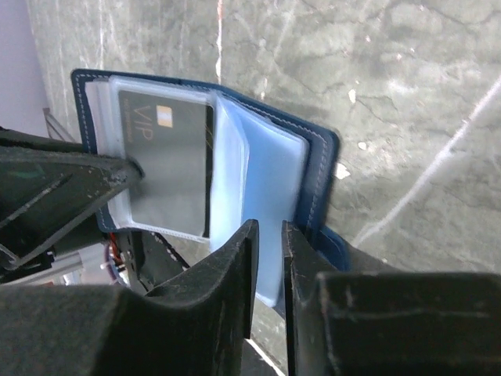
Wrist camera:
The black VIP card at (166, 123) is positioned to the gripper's left.
